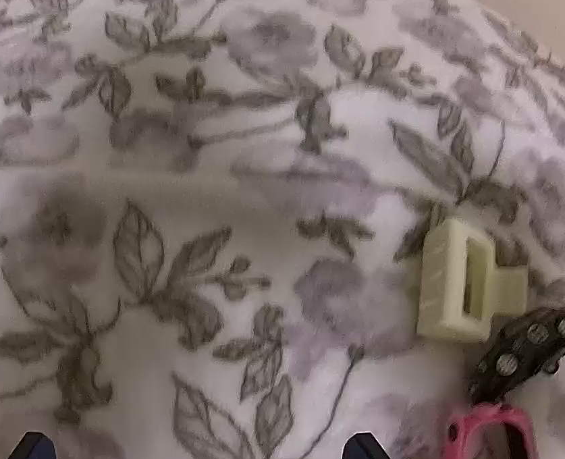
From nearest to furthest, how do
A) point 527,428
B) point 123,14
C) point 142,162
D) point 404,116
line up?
point 527,428, point 142,162, point 404,116, point 123,14

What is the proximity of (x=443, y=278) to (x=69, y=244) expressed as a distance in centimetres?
17.4

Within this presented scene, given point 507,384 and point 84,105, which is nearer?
point 507,384

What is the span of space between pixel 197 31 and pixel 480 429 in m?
0.282

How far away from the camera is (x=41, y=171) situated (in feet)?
0.620

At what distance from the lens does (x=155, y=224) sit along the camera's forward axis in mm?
191

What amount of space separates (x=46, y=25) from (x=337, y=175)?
0.790 feet

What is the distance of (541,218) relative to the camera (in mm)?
221

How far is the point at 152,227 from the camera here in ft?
0.626

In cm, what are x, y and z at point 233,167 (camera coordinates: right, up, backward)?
(-2.4, 3.2, -20.9)

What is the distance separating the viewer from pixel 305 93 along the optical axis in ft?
0.769

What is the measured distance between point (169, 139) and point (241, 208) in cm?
5.8

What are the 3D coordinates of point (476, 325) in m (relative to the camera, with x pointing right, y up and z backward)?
(0.087, -0.037, -0.167)

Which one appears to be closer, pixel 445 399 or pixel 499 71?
pixel 445 399

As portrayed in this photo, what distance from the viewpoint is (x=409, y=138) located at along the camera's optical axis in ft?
0.752

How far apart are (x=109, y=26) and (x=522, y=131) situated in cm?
28.4

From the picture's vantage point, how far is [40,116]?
217 mm

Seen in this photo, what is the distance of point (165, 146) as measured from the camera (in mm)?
212

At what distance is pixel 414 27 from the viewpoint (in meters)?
0.276

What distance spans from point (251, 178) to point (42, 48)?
188 mm

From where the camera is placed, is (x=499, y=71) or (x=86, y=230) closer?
(x=86, y=230)

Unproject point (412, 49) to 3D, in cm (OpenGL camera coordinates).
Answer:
(9.5, 12.9, -26.4)

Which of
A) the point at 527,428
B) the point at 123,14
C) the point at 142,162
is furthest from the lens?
the point at 123,14
